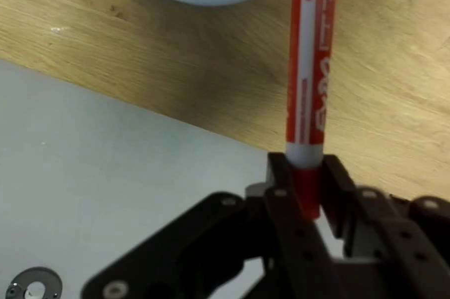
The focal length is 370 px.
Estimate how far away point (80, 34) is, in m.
0.320
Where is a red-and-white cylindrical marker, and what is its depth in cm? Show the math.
Pixel: (316, 42)
Opposite edges: (288, 88), (326, 91)
Span in pixels = √((326 - 288)² + (91 - 88)²) = 38 px
Actual span ≈ 1.5 cm
Depth = focal length × actual span / span in pixels = 370 × 1.5 / 38 = 14.6 cm
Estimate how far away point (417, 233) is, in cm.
9.7
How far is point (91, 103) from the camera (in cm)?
59.7
